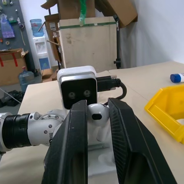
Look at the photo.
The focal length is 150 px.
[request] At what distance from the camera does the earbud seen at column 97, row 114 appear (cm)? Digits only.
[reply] 9.9
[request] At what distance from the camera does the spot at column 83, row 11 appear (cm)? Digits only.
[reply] 105.2
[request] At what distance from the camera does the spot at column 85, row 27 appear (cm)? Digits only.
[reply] 109.2
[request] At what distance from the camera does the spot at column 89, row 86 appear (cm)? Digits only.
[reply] 15.3
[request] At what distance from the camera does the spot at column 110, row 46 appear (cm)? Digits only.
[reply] 120.9
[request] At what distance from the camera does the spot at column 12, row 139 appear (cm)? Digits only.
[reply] 21.9
